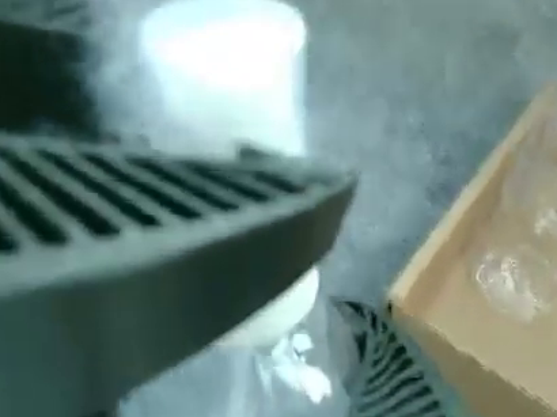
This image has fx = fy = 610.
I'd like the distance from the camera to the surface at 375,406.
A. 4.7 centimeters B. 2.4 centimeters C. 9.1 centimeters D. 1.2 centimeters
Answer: C.
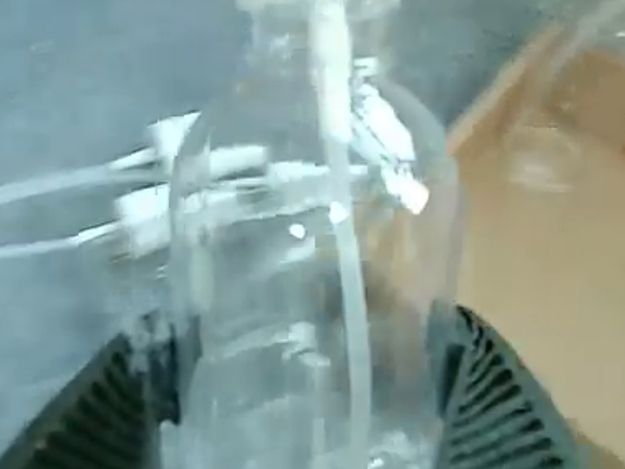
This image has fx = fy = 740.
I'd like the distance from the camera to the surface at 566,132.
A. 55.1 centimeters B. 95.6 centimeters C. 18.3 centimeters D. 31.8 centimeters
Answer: D.
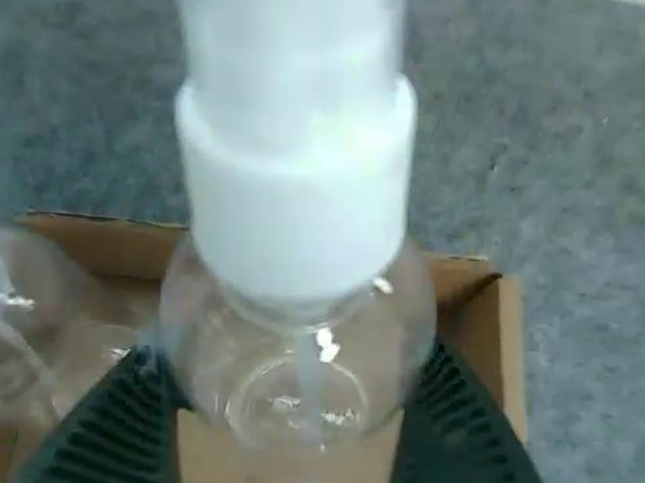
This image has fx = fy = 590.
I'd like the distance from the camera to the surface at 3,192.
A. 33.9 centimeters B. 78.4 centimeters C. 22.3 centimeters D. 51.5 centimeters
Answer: C.
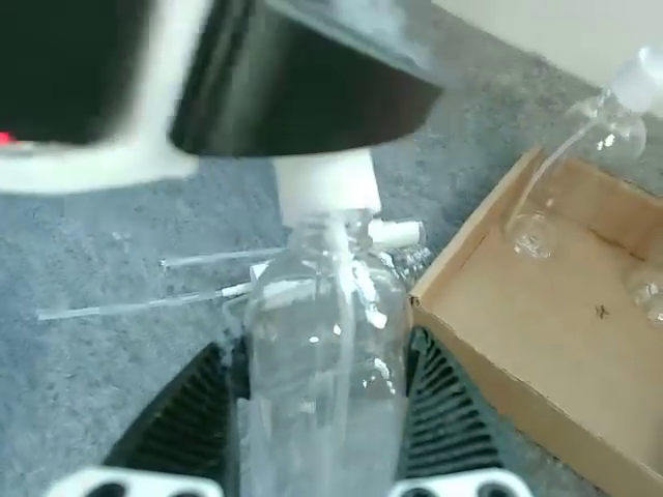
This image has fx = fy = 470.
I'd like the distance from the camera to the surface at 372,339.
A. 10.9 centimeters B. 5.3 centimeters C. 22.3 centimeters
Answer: A.
